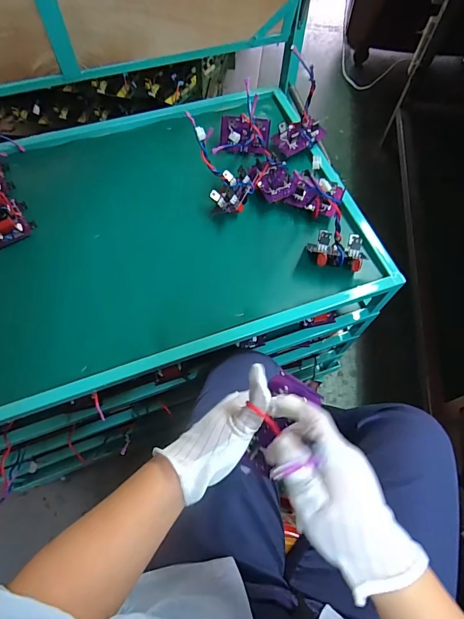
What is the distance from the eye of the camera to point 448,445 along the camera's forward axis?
1.813 ft

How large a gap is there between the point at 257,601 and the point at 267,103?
0.90 meters

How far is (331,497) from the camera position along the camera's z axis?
0.28m

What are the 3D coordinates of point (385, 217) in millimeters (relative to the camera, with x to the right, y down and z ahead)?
(573, -343, 1407)

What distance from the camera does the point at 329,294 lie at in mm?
636

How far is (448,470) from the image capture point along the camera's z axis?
0.54 m

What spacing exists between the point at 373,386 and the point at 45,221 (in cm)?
103.0

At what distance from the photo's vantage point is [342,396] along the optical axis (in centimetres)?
113.7

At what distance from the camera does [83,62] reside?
663 mm

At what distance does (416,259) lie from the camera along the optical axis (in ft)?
3.81

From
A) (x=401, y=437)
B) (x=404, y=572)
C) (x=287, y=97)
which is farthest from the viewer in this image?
(x=287, y=97)

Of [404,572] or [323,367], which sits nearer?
[404,572]

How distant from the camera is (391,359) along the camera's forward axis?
1.18 metres

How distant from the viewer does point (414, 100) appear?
1.34 meters

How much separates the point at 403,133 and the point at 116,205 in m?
1.16

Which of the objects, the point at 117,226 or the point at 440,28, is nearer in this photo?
the point at 117,226

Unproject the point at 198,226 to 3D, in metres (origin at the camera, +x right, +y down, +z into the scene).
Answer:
(-0.062, -0.152, 0.695)

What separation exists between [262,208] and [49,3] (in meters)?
0.45

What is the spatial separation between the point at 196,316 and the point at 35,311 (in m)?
0.27

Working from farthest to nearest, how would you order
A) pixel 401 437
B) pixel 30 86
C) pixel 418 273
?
1. pixel 418 273
2. pixel 30 86
3. pixel 401 437

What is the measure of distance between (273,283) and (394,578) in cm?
45.0

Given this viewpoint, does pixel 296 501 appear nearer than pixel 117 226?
Yes

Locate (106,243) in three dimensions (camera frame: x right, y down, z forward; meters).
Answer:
(-0.229, -0.120, 0.688)
